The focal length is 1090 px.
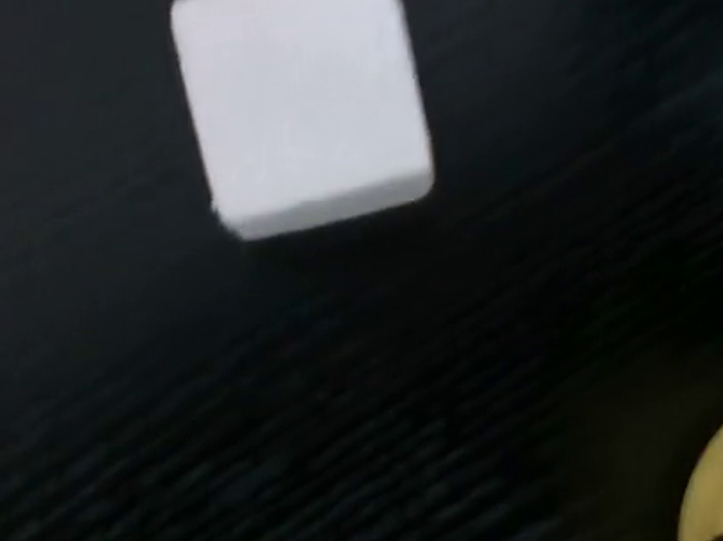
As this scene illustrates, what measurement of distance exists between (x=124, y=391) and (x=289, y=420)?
0.110ft

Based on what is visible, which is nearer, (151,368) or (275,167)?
(275,167)

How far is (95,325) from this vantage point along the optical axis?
8.61 inches

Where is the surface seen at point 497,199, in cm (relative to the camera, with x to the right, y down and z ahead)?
(2.7, -1.4, 21.8)

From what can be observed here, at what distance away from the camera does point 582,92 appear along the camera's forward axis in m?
0.222

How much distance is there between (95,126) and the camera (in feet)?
0.738

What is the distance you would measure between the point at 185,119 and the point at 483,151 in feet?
0.198

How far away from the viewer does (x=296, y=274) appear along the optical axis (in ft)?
0.714

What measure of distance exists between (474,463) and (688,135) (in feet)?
0.257

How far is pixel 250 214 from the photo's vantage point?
0.632 ft

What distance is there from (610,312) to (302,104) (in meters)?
0.072

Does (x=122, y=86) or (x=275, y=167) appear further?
(x=122, y=86)

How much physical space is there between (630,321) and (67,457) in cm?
11.3

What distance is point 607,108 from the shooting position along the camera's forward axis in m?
0.221

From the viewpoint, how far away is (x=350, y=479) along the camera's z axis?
0.210m

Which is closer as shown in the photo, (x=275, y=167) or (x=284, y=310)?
(x=275, y=167)

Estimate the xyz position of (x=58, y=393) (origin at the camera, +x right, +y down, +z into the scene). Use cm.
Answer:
(-6.0, 2.4, 21.7)

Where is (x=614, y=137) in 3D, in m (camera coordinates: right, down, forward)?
(0.051, -0.027, 0.220)

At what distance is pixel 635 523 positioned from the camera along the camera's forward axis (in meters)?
0.206

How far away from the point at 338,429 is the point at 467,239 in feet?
0.149

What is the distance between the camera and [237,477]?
211 millimetres
